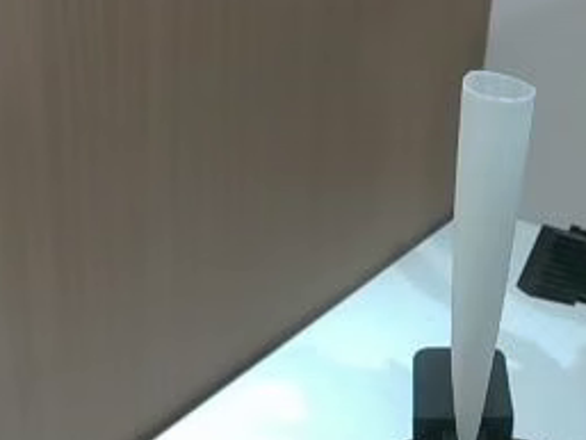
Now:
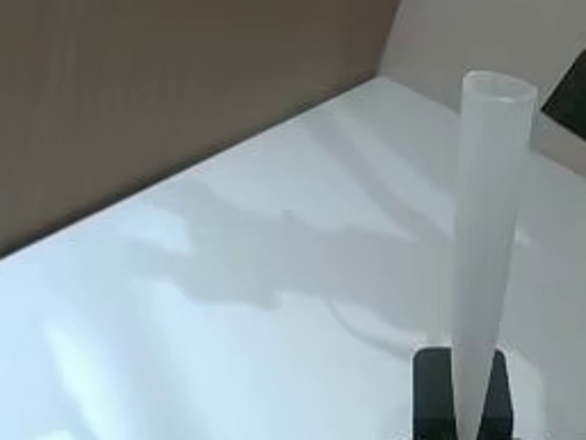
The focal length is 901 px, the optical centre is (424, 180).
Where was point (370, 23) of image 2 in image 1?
[449, 159]
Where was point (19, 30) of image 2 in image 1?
[114, 249]
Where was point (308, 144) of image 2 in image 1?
[405, 287]
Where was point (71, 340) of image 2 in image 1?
out of view
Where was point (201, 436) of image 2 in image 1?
out of view
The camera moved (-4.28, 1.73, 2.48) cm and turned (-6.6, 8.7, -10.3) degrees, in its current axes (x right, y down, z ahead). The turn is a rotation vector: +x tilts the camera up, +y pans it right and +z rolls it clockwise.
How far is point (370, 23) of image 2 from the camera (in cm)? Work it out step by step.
In image 1: (449, 159)
Lens distortion: small
Without the rotation = (449, 159) rotated by (6.6, -8.7, 10.3) degrees = (325, 47)
Shift in x = 325 − 370 = -45 px
Pixels from centre = 325 − 424 = -99 px
Depth = (focal length × move right − pixels from centre × move ahead) / shift = (901 × (-4.28) − (-99) × 2.48) / (-45) = (-3856.28 − (-245.52)) / (-45) = -3610.76 / (-45) = 80.2 cm
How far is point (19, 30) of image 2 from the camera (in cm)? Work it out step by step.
In image 1: (114, 249)
Lens distortion: small
Without the rotation = (114, 249) rotated by (6.6, -8.7, 10.3) degrees = (-47, 73)
Shift in x = -47 − 19 = -66 px
Pixels from centre = -47 − 424 = -471 px
Depth = (focal length × move right − pixels from centre × move ahead) / shift = (901 × (-4.28) − (-471) × 2.48) / (-66) = (-3856.28 − (-1168.08)) / (-66) = -2688.2 / (-66) = 40.7 cm
